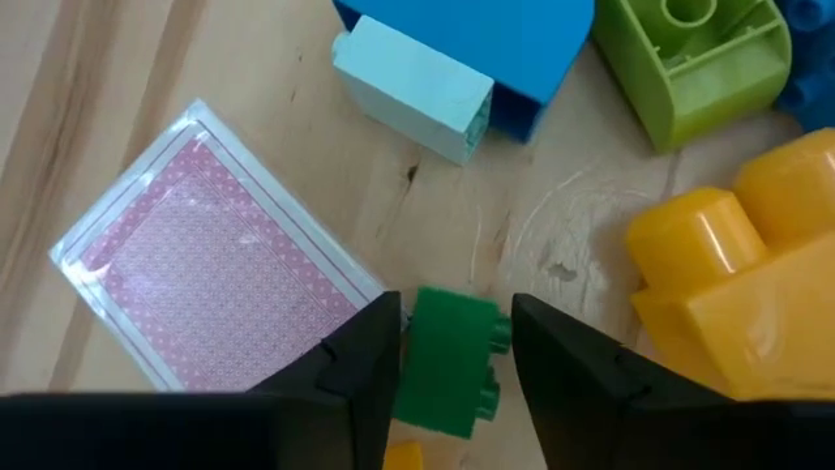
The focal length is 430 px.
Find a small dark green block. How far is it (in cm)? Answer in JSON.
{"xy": [452, 366], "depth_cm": 10.0}
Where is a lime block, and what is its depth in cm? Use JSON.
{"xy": [692, 59], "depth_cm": 10.5}
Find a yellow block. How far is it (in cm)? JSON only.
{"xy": [745, 287], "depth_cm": 9.2}
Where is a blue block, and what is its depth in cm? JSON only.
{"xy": [483, 38], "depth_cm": 10.2}
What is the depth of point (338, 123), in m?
0.138
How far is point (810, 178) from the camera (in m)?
0.097
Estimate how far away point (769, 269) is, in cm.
9.2
